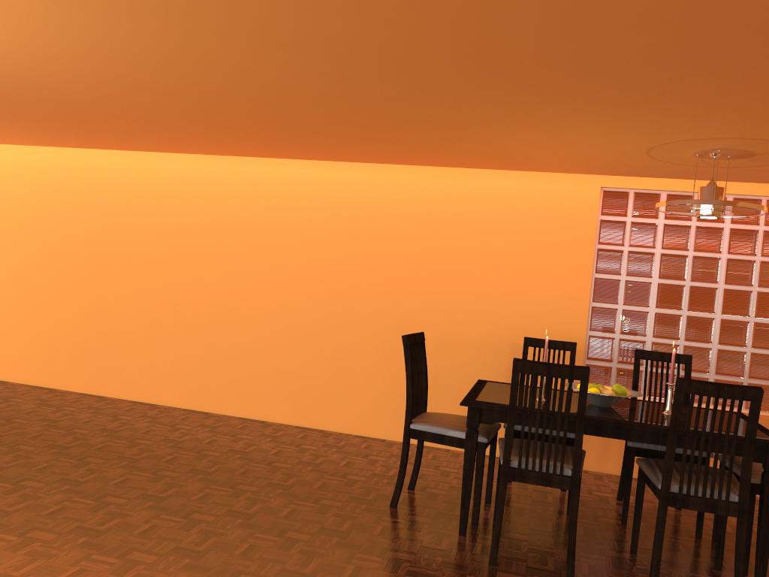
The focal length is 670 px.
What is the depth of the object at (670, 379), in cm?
291.6
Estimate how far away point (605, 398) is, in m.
2.947
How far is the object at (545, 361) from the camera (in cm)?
296.3
